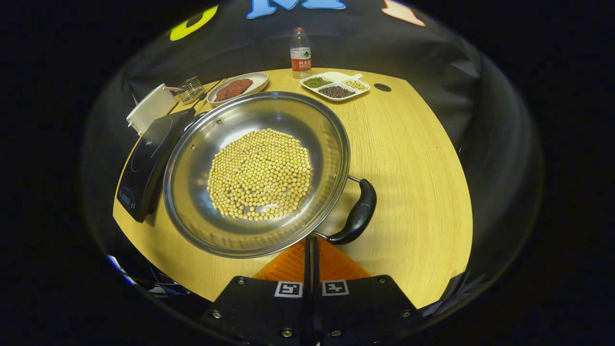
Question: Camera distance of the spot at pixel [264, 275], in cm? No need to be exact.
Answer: Roughly 8 cm

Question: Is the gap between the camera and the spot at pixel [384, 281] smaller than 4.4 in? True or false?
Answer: True

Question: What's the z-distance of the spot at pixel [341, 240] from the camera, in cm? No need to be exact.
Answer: Roughly 14 cm

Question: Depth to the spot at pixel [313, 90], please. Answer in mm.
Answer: Roughly 326 mm

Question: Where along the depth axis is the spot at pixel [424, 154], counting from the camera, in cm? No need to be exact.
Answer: Roughly 24 cm

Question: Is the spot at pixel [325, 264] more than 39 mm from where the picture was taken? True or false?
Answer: True

